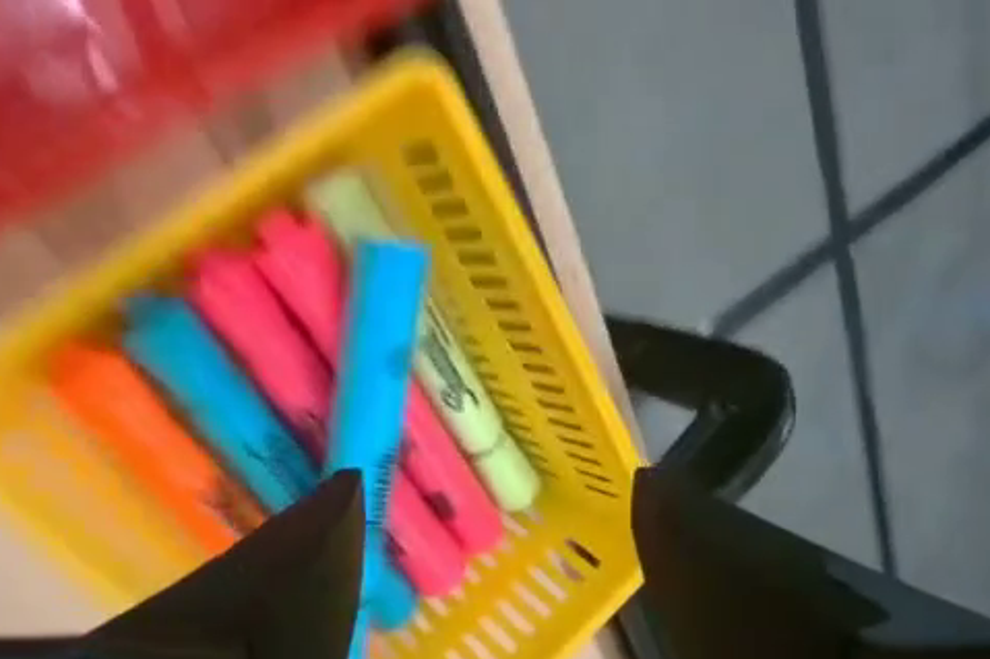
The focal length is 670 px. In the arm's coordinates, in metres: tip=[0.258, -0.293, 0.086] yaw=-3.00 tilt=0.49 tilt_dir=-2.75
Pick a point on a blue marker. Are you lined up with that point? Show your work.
Blue marker: at (377, 405)
Where the gripper would land: (365, 401)
Error right in the picture ≈ 0.003 m
Error up in the picture ≈ -0.001 m
Picture right, in the arm's axes = (cos(yaw), sin(yaw)) = (cos(-3.00), sin(-3.00)) = (-0.990, -0.141)
Picture up, in the arm's axes = (-sin(yaw), cos(yaw)) = (0.141, -0.990)
Move = error right * picture right + error up * picture up = 0.003 * (-0.990, -0.141) + (-0.001) * (0.141, -0.990) = (-0.003, 0.001) m
Target = tip + move = (0.258, -0.293) + (-0.003, 0.001) = (0.255, -0.292) m
Distance to move = sqrt((-0.003)^2 + 0.001^2) = 0.003 m
Lined up (within 0.02 m)? 0.003 < 0.02, so yes
